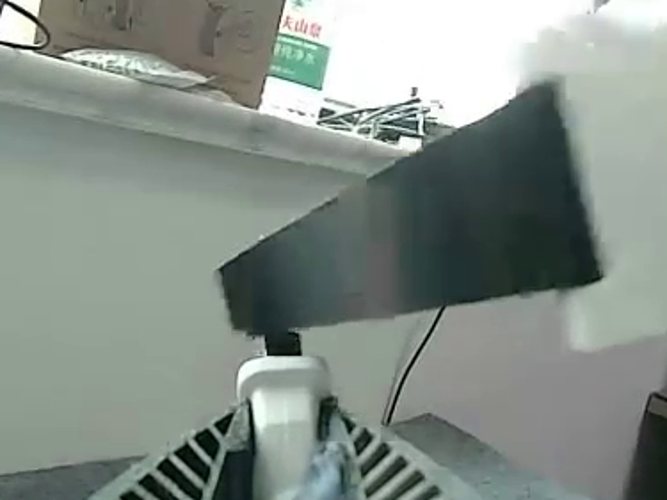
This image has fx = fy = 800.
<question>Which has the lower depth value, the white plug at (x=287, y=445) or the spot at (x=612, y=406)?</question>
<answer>the white plug at (x=287, y=445)</answer>
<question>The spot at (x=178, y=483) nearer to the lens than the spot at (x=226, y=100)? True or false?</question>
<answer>true</answer>
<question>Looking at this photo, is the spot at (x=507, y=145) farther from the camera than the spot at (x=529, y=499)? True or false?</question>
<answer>false</answer>
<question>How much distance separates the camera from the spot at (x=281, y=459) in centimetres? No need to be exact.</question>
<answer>~12cm</answer>
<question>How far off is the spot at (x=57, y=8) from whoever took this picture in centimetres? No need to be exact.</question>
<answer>~46cm</answer>
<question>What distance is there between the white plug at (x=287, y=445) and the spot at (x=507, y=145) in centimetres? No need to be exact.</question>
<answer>~6cm</answer>
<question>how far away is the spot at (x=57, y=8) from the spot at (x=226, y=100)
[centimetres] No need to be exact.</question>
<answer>~11cm</answer>
